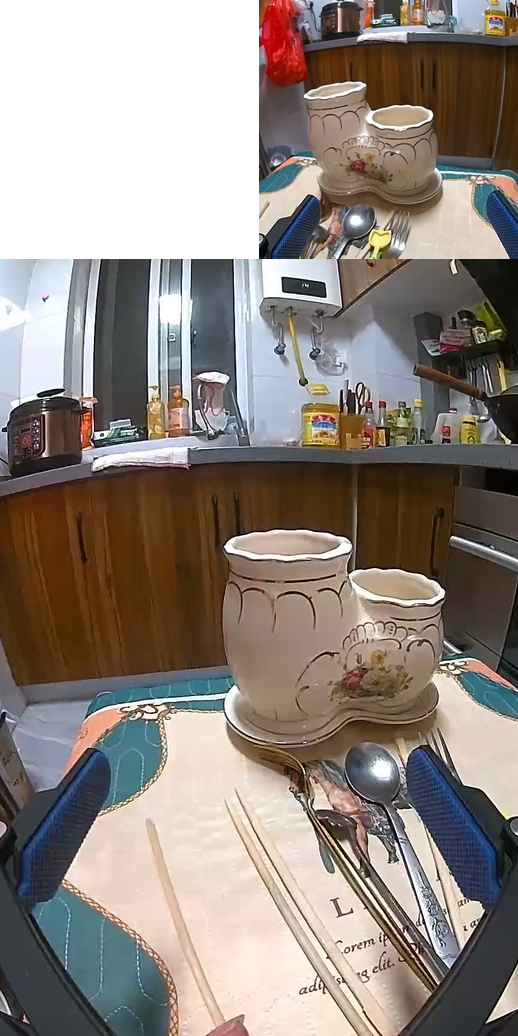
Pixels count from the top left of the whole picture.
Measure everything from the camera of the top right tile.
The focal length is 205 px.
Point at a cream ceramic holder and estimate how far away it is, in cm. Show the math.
Pixel: (370, 144)
Edge pixels: (312, 151), (436, 136)
Apparent size = sqrt((436 - 312)^2 + (151 - 136)^2) = 125 px
True size: about 15.7 cm
Distance = focal length * true size / apparent size = 205 * 15.7 / 125 = 25.7 cm
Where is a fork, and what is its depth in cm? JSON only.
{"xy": [396, 237], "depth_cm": 21.7}
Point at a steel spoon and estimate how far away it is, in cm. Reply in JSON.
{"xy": [357, 220], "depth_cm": 22.7}
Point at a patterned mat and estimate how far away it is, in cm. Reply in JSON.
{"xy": [463, 237], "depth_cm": 21.0}
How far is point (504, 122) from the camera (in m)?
0.954
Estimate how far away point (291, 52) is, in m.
0.874
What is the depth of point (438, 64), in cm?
100.0
